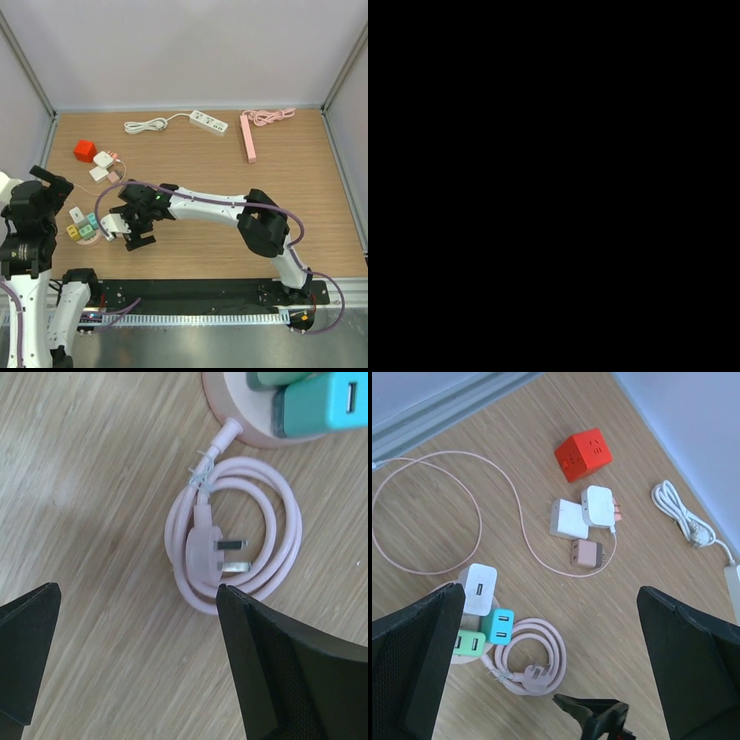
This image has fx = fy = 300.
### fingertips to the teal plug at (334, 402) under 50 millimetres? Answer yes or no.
no

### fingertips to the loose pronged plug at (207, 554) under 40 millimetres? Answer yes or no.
no

